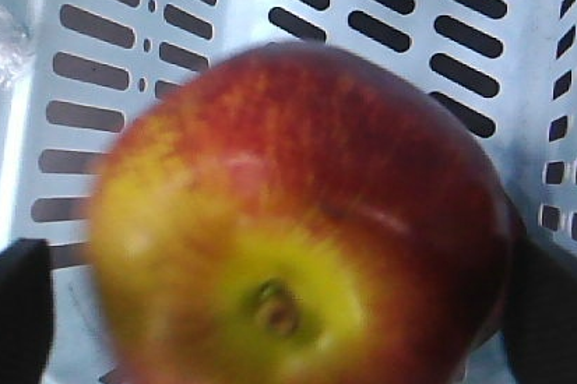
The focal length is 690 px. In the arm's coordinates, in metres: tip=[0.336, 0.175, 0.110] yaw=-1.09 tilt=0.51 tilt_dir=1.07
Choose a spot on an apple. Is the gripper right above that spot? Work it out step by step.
Apple: at (302, 256)
Spot straight below the gripper: (281, 294)
Offset right in the picture ~ 0.006 m
Offset up in the picture ~ 0.008 m
Picture right, in the arm's axes = (cos(yaw), sin(yaw)) = (cos(-1.09), sin(-1.09)) = (0.462, -0.887)
Picture up, in the arm's axes = (-sin(yaw), cos(yaw)) = (0.887, 0.462)
Move = offset right * picture right + offset up * picture up = 0.006 * (0.462, -0.887) + 0.008 * (0.887, 0.462) = (0.010, -0.002) m
New position = tip + move = (0.336, 0.175) + (0.010, -0.002) = (0.346, 0.173) m
Length of the move = sqrt(0.010**2 + (-0.002)**2) = 0.010 m
Lined up (within 0.02 m)? 0.010 < 0.02, so yes
